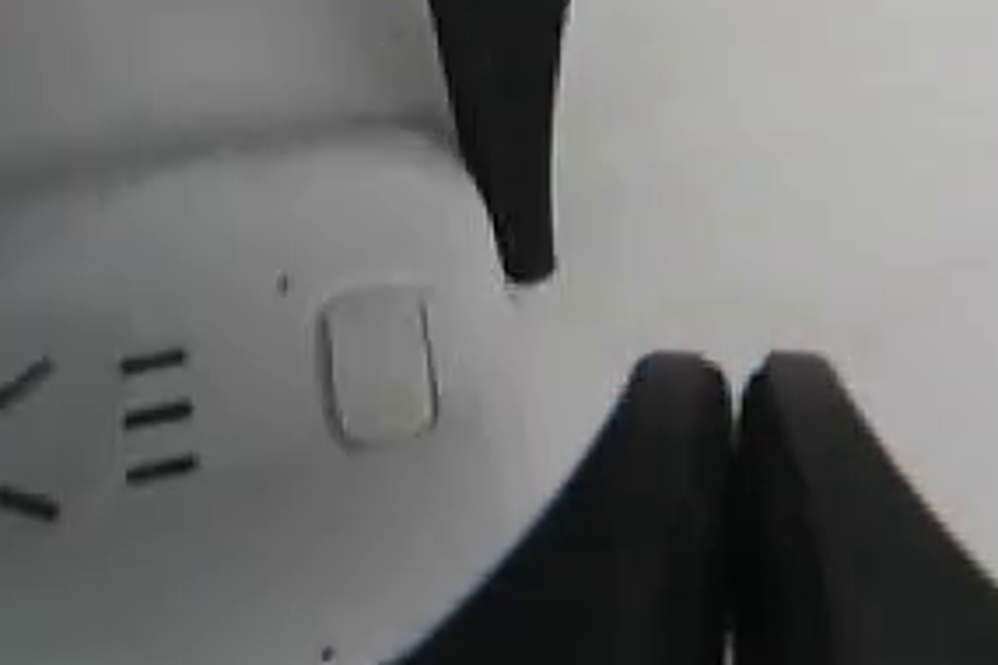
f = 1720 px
Q: How long is the end switch @ (383, 362) at its longest point?
A) 3.3 cm B) 1.9 cm
A: B)
Q: Let's figure out how wide the end switch @ (383, 362) is. Measure in cm.
A: 1.3 cm
Q: Range to the end switch @ (383, 362)?
A) 20.6 cm B) 32.8 cm
A: A)
